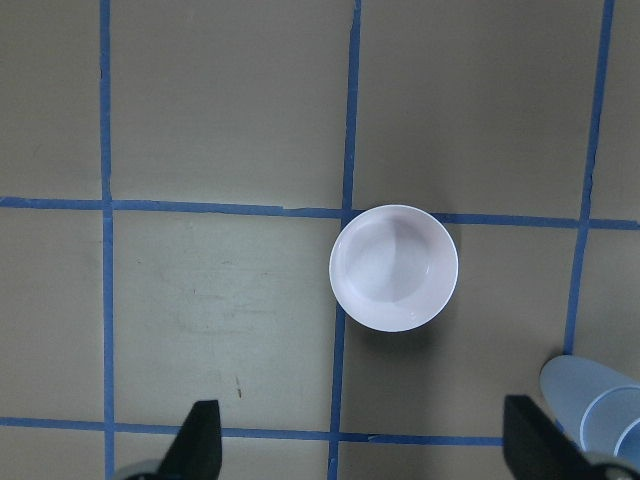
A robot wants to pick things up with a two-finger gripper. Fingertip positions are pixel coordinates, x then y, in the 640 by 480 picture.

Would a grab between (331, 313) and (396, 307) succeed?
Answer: No

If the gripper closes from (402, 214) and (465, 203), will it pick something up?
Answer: No

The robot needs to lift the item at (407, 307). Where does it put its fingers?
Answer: [[406, 252], [469, 244]]

